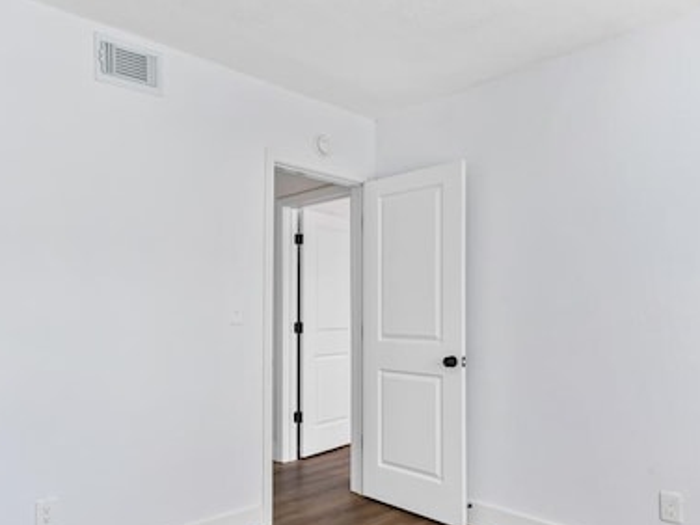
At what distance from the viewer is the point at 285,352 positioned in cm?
456

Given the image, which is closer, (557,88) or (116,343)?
(116,343)

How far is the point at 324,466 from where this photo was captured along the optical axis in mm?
4392

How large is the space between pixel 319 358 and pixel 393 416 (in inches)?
54.6

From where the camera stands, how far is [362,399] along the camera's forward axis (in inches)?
148

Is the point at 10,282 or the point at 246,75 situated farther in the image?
the point at 246,75

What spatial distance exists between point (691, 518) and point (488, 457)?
102cm

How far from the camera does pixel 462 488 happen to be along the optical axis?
3.08 metres

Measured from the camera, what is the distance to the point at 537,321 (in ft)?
9.95

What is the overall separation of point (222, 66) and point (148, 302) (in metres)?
1.35

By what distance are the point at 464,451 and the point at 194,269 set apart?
1796 mm

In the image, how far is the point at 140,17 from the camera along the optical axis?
2.61 meters

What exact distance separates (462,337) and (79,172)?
214 cm

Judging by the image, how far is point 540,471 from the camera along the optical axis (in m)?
2.93

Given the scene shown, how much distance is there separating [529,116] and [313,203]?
198cm

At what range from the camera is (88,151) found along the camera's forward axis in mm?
2558

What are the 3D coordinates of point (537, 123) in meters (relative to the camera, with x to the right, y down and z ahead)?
(1.01, -0.74, 3.13)

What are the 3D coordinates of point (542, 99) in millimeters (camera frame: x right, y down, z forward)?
(1030, -863, 3112)

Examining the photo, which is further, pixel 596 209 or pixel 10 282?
pixel 596 209

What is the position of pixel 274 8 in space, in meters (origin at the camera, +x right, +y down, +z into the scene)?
(-0.33, -1.10, 2.53)

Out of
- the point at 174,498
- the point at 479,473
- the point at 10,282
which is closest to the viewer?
the point at 10,282

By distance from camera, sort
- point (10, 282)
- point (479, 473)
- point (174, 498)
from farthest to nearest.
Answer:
point (479, 473) → point (174, 498) → point (10, 282)

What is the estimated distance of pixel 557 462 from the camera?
287 cm
